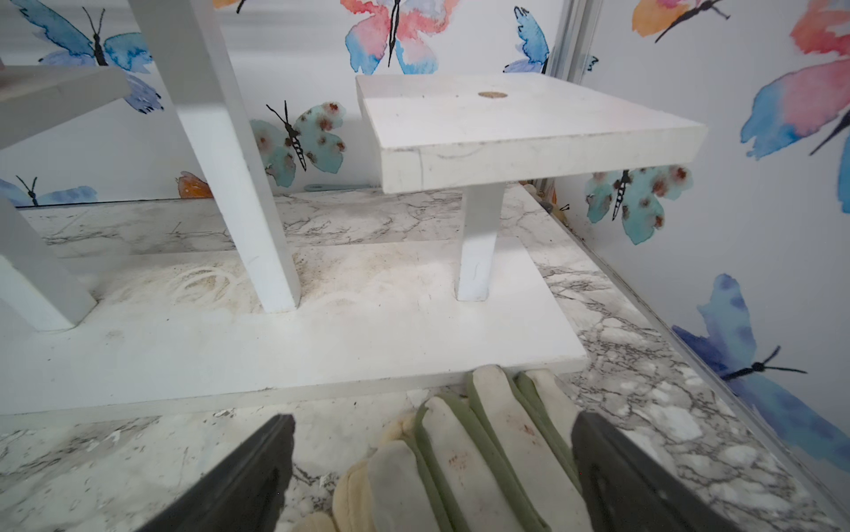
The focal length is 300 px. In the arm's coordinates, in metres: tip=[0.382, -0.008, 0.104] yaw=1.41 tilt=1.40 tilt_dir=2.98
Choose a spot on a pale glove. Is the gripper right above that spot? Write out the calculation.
Pale glove: at (459, 459)
Going straight down, the gripper lands at: (422, 519)
Error right in the picture ~ 0.019 m
Error up in the picture ~ 0.025 m
Picture right, in the arm's axes = (cos(yaw), sin(yaw)) = (cos(1.41), sin(1.41)) = (0.160, 0.987)
Picture up, in the arm's axes = (-sin(yaw), cos(yaw)) = (-0.987, 0.160)
Move = error right * picture right + error up * picture up = 0.019 * (0.160, 0.987) + 0.025 * (-0.987, 0.160) = (-0.022, 0.023) m
New position = tip + move = (0.382, -0.008) + (-0.022, 0.023) = (0.360, 0.015) m
Distance to move = sqrt((-0.022)**2 + 0.023**2) = 0.032 m
Lined up (within 0.02 m)? 0.032 >= 0.02, so no
